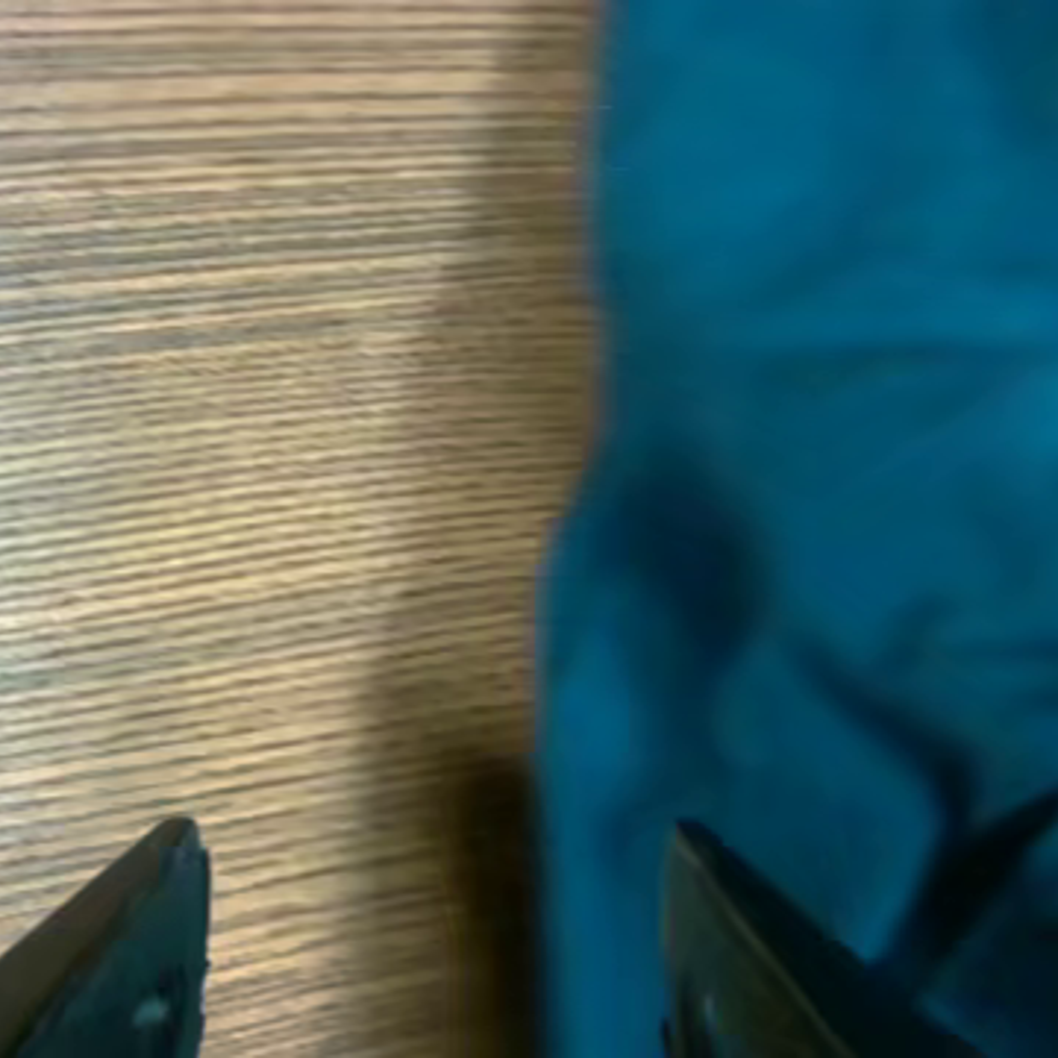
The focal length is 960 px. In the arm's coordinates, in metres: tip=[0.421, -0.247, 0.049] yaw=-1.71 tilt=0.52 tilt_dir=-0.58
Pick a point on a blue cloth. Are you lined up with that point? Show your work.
Blue cloth: at (965, 568)
Spot straight below the gripper: (350, 743)
Offset right in the picture ≈ 0.113 m
Offset up in the picture ≈ 0.028 m
Picture right, in the arm's axes = (cos(yaw), sin(yaw)) = (cos(-1.71), sin(-1.71)) = (-0.139, -0.990)
Picture up, in the arm's axes = (-sin(yaw), cos(yaw)) = (0.990, -0.139)
Move = offset right × picture right + offset up × picture up = 0.113 × (-0.139, -0.990) + 0.028 × (0.990, -0.139) = (0.012, -0.116) m
Goal = tip + move = (0.421, -0.247) + (0.012, -0.116) = (0.433, -0.363) m
Length of the move = √(0.012² + (-0.116)²) = 0.117 m
Lined up (within 0.02 m)? 0.117 ≥ 0.02, so no
